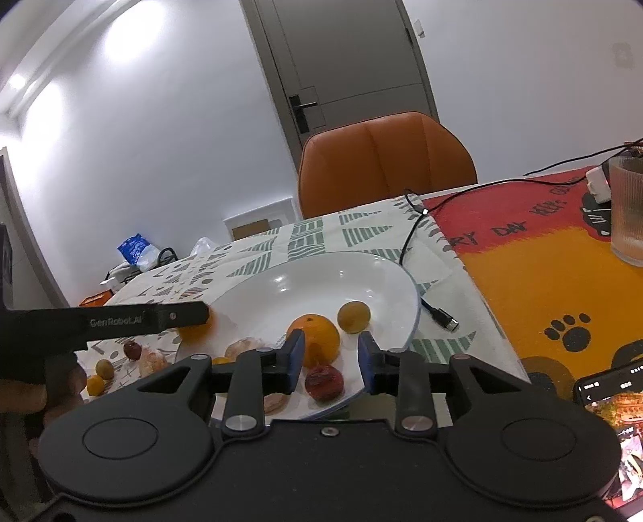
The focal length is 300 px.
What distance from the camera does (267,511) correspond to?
1.34 inches

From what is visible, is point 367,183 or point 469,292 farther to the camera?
point 367,183

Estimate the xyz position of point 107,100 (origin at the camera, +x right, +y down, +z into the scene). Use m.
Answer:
(-1.516, -1.122, 1.377)

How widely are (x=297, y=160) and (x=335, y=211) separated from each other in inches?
40.94

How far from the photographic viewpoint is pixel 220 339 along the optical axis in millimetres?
262

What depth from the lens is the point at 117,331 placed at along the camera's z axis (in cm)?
13.5

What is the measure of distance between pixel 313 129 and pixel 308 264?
4.803 feet

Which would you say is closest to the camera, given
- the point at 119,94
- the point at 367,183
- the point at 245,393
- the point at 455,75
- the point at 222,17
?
the point at 245,393

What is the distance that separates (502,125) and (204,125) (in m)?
1.555

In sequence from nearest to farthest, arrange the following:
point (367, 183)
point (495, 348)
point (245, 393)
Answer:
point (245, 393), point (495, 348), point (367, 183)

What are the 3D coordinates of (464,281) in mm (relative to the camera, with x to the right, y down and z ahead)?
(116, 14, 240)

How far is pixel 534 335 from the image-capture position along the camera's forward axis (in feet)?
0.600

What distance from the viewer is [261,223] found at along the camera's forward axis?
1770 millimetres

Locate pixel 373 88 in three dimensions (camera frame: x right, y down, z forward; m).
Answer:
(0.243, -0.979, 1.447)

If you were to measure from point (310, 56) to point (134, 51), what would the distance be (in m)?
1.198

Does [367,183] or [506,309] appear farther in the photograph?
[367,183]

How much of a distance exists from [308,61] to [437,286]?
5.317 feet

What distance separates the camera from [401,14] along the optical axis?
4.012ft

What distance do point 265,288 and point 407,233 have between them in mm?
198

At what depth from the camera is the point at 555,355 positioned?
0.159 metres

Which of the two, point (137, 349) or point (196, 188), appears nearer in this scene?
point (137, 349)

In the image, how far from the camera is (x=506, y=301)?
22.5 cm

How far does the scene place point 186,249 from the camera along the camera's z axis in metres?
1.880
